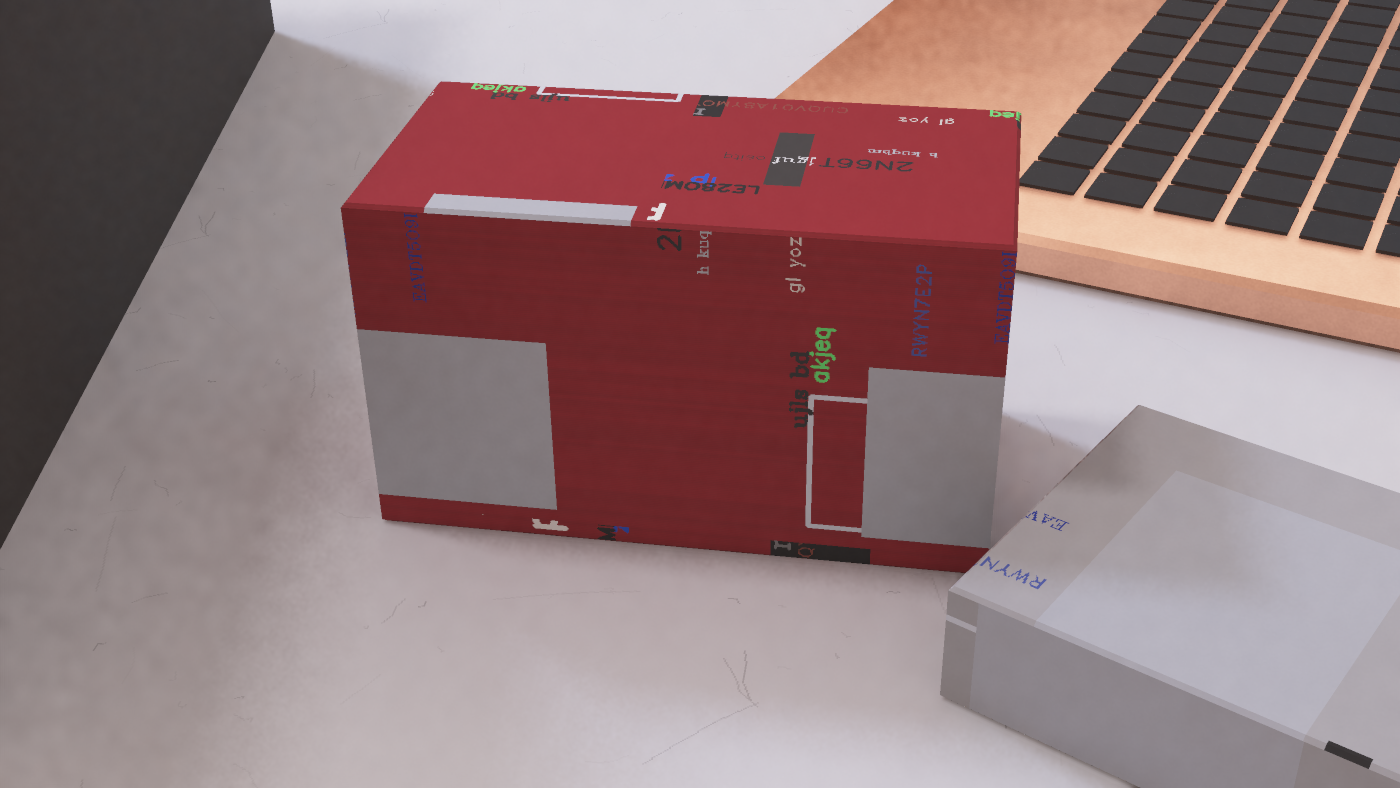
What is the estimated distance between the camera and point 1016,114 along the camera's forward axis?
0.364 metres

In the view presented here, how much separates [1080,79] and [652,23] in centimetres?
16.4

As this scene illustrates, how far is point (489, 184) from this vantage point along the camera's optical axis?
0.338 metres

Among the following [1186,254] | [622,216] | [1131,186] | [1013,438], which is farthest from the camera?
[1131,186]

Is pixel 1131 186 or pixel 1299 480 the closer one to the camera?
pixel 1299 480

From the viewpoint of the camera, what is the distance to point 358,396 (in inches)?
16.30

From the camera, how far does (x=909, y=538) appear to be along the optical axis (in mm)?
350

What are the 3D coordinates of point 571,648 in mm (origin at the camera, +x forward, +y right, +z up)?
(334, -25, -49)

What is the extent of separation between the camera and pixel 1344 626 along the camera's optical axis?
29.7 centimetres

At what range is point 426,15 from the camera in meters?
0.641

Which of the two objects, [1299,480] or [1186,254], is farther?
[1186,254]

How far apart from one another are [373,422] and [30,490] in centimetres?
8.5

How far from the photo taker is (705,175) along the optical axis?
1.116 ft

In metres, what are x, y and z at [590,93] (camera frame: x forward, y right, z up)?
(0.377, -0.024, 0.065)

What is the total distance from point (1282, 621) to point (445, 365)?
16.4 centimetres

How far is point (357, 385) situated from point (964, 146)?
0.521ft

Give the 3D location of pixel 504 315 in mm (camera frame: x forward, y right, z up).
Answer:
(338, -38, 15)

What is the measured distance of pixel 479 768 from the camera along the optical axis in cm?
30.7

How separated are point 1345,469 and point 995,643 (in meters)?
0.121

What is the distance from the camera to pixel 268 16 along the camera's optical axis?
61.9 cm

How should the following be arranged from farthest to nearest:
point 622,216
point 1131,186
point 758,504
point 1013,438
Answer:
point 1131,186 → point 1013,438 → point 758,504 → point 622,216

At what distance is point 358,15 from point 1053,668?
1.416 feet

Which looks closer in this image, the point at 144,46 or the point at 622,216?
the point at 622,216
